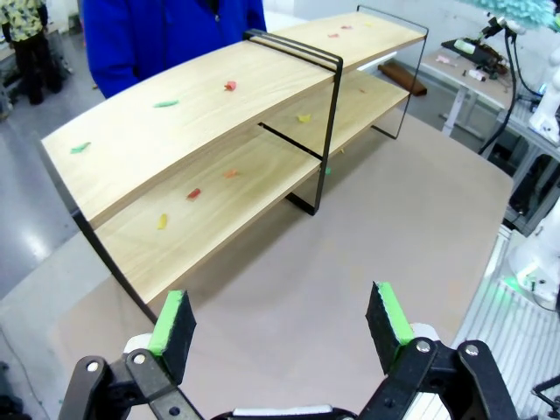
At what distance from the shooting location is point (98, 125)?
350 millimetres

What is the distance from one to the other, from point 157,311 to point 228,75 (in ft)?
1.420

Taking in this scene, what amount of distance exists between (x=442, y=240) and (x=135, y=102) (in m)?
0.682

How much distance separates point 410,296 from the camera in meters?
0.589

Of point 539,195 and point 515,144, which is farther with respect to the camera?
point 515,144

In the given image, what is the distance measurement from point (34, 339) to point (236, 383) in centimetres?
138.2

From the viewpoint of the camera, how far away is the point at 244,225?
0.491 m

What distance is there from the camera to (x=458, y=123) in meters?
2.342

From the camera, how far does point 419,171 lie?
0.822 m

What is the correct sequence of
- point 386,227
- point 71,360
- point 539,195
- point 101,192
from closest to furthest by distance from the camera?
point 101,192, point 71,360, point 386,227, point 539,195

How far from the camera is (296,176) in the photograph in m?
0.558

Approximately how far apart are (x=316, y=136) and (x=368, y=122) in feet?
0.471

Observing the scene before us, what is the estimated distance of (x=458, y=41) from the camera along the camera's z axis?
6.017 feet

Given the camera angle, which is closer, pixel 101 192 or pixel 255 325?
pixel 101 192

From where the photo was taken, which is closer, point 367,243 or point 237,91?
point 237,91

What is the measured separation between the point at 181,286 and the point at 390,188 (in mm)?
549

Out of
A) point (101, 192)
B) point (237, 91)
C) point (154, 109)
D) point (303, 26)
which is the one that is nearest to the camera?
point (101, 192)

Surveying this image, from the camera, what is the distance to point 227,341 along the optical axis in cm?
52.3

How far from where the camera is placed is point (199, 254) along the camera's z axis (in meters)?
0.452

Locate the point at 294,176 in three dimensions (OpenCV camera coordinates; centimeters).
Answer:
(2.6, -6.7, 55.8)

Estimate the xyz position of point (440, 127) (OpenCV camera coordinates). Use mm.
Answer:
(1315, -715, 2313)

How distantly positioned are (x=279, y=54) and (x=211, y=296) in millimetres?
450

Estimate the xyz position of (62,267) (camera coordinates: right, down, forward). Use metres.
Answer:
(-1.175, 0.285, 1.423)
